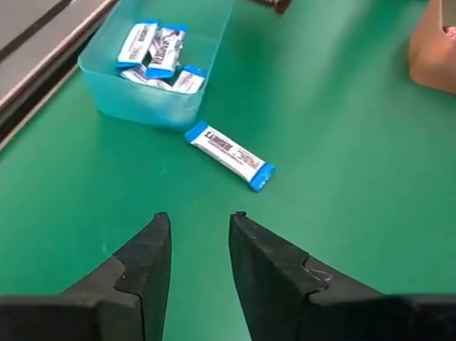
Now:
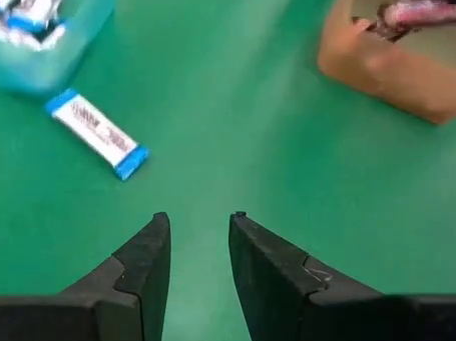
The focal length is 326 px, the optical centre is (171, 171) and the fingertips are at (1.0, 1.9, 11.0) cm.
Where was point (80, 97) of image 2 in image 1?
[210, 127]
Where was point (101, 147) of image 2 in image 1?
[236, 166]
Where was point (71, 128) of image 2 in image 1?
[208, 151]
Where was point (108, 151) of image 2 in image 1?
[242, 169]
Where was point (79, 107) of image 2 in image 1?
[211, 135]
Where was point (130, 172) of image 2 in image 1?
[262, 185]
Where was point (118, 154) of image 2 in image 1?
[250, 171]
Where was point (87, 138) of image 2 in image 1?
[223, 159]
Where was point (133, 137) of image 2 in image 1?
[260, 157]
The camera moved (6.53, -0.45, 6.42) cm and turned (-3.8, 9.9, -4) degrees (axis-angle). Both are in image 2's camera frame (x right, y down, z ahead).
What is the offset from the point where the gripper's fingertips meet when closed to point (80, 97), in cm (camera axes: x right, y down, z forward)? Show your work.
In image 1: (210, 127)
Lens distortion: small
With the camera's turn undone = (210, 127) rotated by (3.8, -9.9, 4) degrees = (157, 106)
Parallax in x = 157 - 80 = 77 px
Pixels from centre = 157 - 171 = -14 px
Depth = (focal length * move right - pixels from centre * move ahead) / parallax = (326 * 6.53 - (-14) * 6.42) / 77 = (2128.78 - (-89.88)) / 77 = 2218.66 / 77 = 28.8 cm
Right of the camera = (x - centre x) * depth / focal length = (80 - 171) * 28.8 / 326 = -8.0 cm
Down from the camera = (y - centre y) * depth / focal length = (97 - 171) * 28.8 / 326 = -6.5 cm
Offset = (right, down, depth) - fingertips = (-8.0, -6.5, 28.8) - (1.0, 1.9, 11.0) = (-9.0, -8.4, 17.8) cm
Between the fingers? no
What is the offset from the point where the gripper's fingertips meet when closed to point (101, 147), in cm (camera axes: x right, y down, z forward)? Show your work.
In image 1: (236, 166)
Lens distortion: small
With the camera's turn undone = (236, 166) rotated by (3.8, -9.9, 4) degrees = (180, 147)
Parallax in x = 180 - 101 = 79 px
Pixels from centre = 180 - 171 = 9 px
Depth = (focal length * move right - pixels from centre * move ahead) / parallax = (326 * 6.53 - 9 * 6.42) / 79 = (2128.78 - 57.78) / 79 = 2071 / 79 = 26.2 cm
Right of the camera = (x - centre x) * depth / focal length = (101 - 171) * 26.2 / 326 = -5.6 cm
Down from the camera = (y - centre y) * depth / focal length = (147 - 171) * 26.2 / 326 = -1.9 cm
Offset = (right, down, depth) - fingertips = (-5.6, -1.9, 26.2) - (1.0, 1.9, 11.0) = (-6.6, -3.8, 15.2) cm
Between the fingers? no
